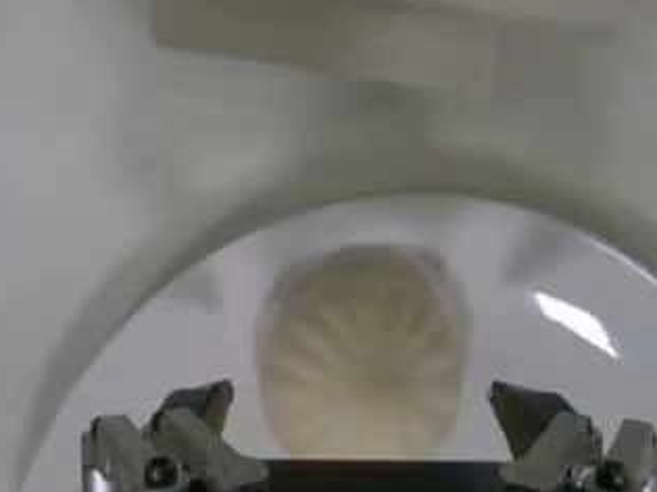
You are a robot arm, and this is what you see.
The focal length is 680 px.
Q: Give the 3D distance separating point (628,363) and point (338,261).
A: 13.1 centimeters
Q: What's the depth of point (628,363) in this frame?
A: 28.6 centimeters
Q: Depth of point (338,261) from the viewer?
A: 26.5 centimeters
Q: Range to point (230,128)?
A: 28.3 centimeters
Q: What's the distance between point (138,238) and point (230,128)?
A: 5.9 centimeters
